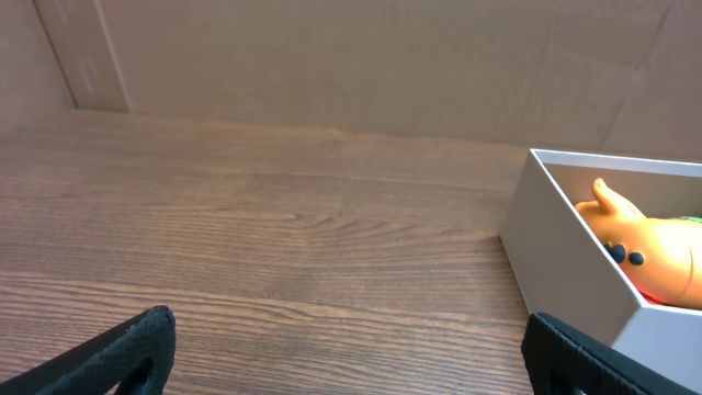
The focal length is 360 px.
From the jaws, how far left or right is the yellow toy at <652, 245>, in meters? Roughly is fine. 0.20 right
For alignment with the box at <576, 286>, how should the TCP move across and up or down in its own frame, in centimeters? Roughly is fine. 15 right, 8 down
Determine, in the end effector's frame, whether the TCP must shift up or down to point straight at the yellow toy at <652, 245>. down
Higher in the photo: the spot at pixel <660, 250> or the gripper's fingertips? the spot at pixel <660, 250>
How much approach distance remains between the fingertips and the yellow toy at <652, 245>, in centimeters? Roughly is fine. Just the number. 13
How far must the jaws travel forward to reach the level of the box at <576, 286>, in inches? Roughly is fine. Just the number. 4
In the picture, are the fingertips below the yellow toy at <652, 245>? yes
